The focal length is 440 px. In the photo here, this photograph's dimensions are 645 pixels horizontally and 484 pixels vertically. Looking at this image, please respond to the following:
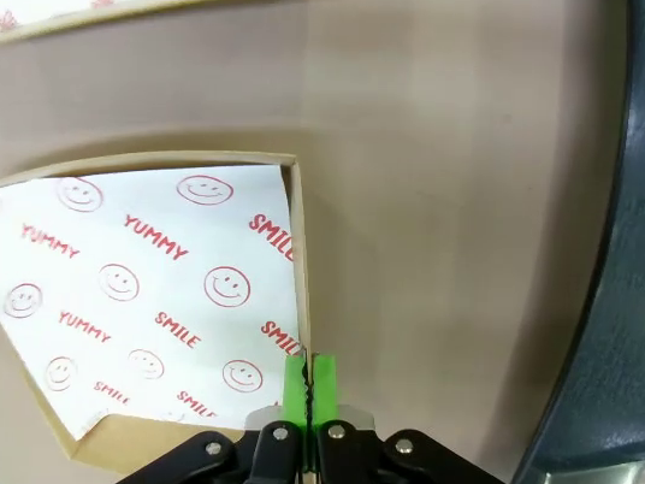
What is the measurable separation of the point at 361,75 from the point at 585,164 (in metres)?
0.081

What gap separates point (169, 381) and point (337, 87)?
136 millimetres

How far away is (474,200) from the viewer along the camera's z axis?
13.8cm

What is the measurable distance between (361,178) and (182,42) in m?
0.074

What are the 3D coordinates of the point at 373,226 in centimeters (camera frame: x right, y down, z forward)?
(1.7, -0.5, 14.5)

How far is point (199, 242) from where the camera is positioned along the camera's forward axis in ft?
0.449

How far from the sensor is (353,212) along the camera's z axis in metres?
0.144

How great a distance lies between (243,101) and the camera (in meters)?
0.133

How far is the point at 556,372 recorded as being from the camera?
0.163m

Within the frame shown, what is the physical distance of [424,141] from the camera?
13.3cm

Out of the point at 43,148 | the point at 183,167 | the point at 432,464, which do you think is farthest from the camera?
the point at 43,148

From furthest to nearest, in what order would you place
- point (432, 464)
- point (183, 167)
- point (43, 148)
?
point (43, 148), point (183, 167), point (432, 464)

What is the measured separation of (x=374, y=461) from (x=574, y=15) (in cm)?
14.3

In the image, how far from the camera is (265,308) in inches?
5.93

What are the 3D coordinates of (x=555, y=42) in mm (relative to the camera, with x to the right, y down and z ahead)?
(74, -64, 115)

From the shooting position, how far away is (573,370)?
15.6cm

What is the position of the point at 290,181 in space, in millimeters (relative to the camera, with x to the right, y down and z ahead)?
(-9, -18, 126)

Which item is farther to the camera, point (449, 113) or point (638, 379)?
point (638, 379)

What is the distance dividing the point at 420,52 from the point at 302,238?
6.9 cm

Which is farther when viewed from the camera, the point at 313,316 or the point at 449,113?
the point at 313,316

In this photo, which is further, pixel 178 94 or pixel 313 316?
pixel 313 316

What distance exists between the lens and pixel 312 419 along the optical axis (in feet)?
0.366

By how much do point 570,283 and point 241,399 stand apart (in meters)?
0.142
